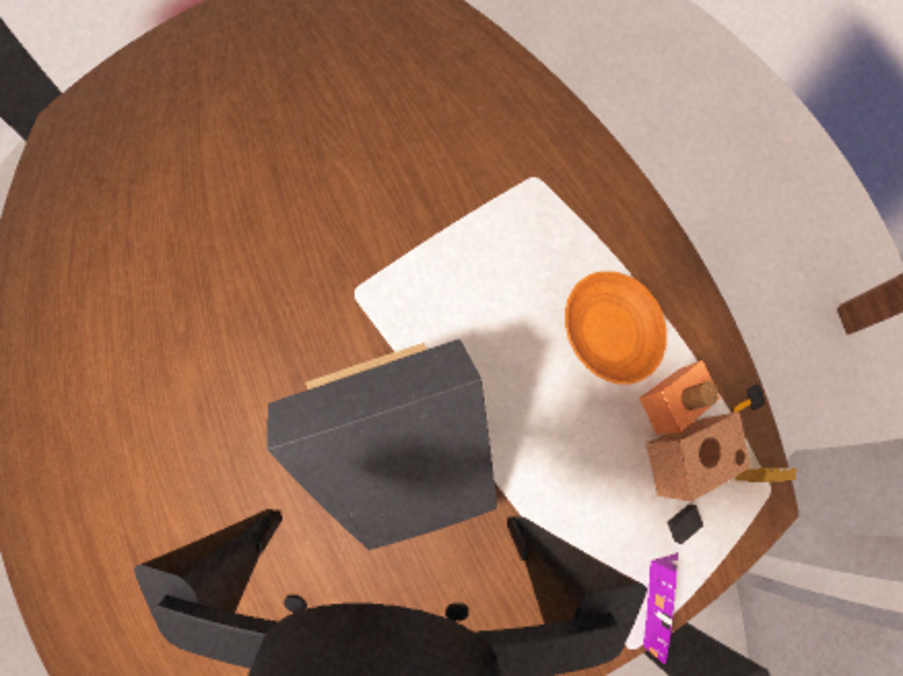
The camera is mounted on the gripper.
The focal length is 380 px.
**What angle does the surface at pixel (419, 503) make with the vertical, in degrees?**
About 34 degrees.

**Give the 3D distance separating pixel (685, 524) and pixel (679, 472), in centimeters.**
About 7 centimeters.

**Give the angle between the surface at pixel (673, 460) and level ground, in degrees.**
About 89 degrees.

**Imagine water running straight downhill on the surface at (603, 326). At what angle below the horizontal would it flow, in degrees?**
About 0 degrees.

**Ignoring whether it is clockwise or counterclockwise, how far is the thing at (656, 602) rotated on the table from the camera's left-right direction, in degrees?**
About 87 degrees.

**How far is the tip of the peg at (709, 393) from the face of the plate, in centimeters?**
About 3 centimeters.

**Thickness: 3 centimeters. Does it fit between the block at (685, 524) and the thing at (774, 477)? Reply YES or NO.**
YES.

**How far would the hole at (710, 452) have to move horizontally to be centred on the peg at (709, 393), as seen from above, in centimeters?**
About 5 centimeters.

